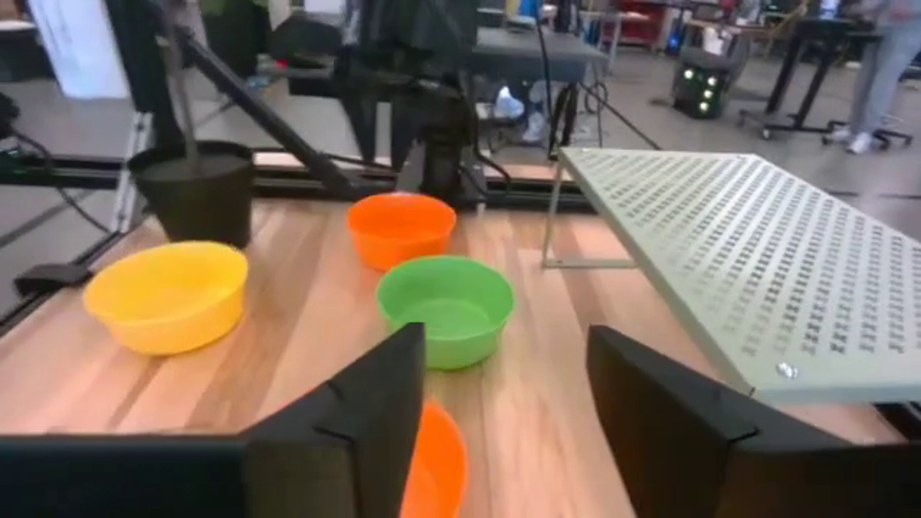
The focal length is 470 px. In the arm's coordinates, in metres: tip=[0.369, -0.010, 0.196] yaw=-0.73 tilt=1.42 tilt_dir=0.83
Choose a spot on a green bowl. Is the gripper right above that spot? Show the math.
Green bowl: at (448, 311)
Going straight down, the gripper lands: below the picture
Offset right in the picture ≈ -0.012 m
Offset up in the picture ≈ 0.277 m
Picture right, in the arm's axes = (cos(yaw), sin(yaw)) = (cos(-0.73), sin(-0.73)) = (0.745, -0.667)
Picture up, in the arm's axes = (-sin(yaw), cos(yaw)) = (0.667, 0.745)
Move = offset right × picture right + offset up × picture up = -0.012 × (0.745, -0.667) + 0.277 × (0.667, 0.745) = (0.176, 0.214) m
Goal = tip + move = (0.369, -0.010) + (0.176, 0.214) = (0.545, 0.204) m
Distance to move = √(0.176² + 0.214²) = 0.277 m
Lined up (within 0.02 m)? 0.277 ≥ 0.02, so no
